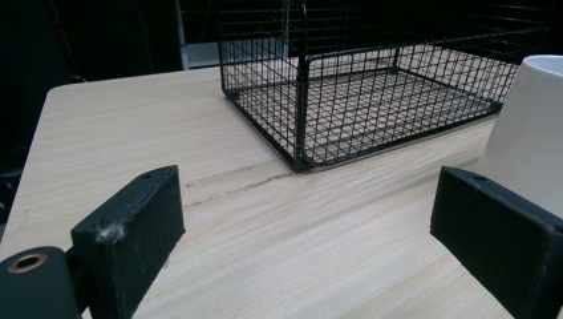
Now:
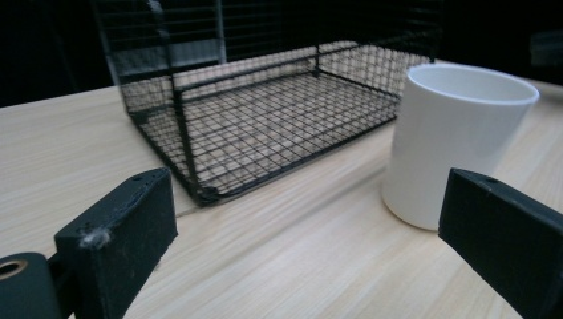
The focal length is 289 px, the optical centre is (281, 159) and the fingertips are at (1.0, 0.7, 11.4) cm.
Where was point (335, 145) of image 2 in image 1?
[420, 135]
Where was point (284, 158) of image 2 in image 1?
[374, 140]
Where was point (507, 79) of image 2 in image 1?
out of view
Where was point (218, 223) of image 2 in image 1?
[313, 187]
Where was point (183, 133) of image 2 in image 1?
[303, 98]
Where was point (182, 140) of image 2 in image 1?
[300, 105]
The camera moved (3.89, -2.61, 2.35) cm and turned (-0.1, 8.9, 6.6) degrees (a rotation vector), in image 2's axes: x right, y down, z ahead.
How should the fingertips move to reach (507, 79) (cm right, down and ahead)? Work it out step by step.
In image 1: out of view, so can't triangulate
Depth by eye ≈ 18.7 cm
Right of the camera ≈ 14.8 cm
Down from the camera ≈ -5.3 cm
From the fingertips = (right, down, depth) − fingertips = (14.8, -5.3, 18.7) − (1.0, 0.7, 11.4) = (13.8, -6.0, 7.3) cm
Between the fingers? no
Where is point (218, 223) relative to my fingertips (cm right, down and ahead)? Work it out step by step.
In image 1: (313, 187)
Lens distortion: small
Corrected for the turn = (313, 187) rotated by (0.1, -8.9, -6.6) degrees = (271, 185)
Disparity in x = 271 − 218 = 53 px
Pixels from centre = 271 − 281 = -10 px
Depth = (focal length × move right − pixels from centre × move ahead) / disparity = (289 × 3.89 − (-10) × 2.35) / 53 = (1124.21 − (-23.5)) / 53 = 1147.71 / 53 = 21.7 cm
Right of the camera = (x − centre x) × depth / focal length = (218 − 281) × 21.7 / 289 = -4.7 cm
Down from the camera = (y − centre y) × depth / focal length = (223 − 159) × 21.7 / 289 = 4.8 cm
From the fingertips = (right, down, depth) − fingertips = (-4.7, 4.8, 21.7) − (1.0, 0.7, 11.4) = (-5.7, 4.1, 10.3) cm
Between the fingers? no
